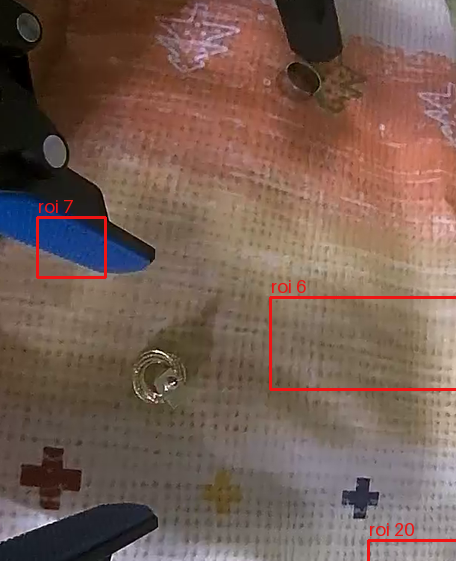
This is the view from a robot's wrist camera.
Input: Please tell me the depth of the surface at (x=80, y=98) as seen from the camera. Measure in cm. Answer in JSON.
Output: {"estimate_cm": 17}
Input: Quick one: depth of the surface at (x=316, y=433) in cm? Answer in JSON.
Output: {"estimate_cm": 16}
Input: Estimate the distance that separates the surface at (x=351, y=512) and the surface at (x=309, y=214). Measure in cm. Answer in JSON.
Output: {"estimate_cm": 12}
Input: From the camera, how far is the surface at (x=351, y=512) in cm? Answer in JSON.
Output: {"estimate_cm": 15}
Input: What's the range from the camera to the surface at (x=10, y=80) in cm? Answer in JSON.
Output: {"estimate_cm": 8}
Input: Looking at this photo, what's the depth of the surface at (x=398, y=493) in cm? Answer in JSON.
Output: {"estimate_cm": 16}
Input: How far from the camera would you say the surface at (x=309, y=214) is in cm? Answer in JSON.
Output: {"estimate_cm": 19}
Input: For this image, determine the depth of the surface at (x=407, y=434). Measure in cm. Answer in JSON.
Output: {"estimate_cm": 17}
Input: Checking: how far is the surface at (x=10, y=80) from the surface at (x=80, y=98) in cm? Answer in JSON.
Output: {"estimate_cm": 10}
